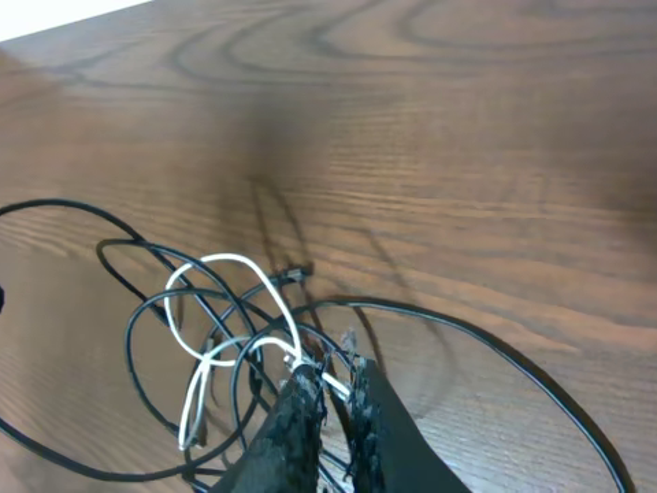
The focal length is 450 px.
Q: What is the depth value of the point at [572, 92]? Report lengths in centimetres. Return JSON.
A: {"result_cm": 29.8}
Q: Does the camera see the point at [527, 325] from a shorter distance than the point at [138, 355]? Return JSON.
A: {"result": true}
Q: In this picture, how far from the camera is the point at [138, 36]? Report lengths in centimetres. Return JSON.
A: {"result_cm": 56.9}
Q: Which has more distance from the camera: the point at [299, 204] or the point at [435, 433]? Return JSON.
A: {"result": "point at [299, 204]"}
Q: In the actual world, the point at [138, 36] is how far from the point at [641, 28]? Report lengths in centimetres. Return JSON.
A: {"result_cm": 54.6}
Q: How far is the point at [527, 325] located from the point at [138, 355]? Report lengths in centimetres. Return JSON.
A: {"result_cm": 33.6}
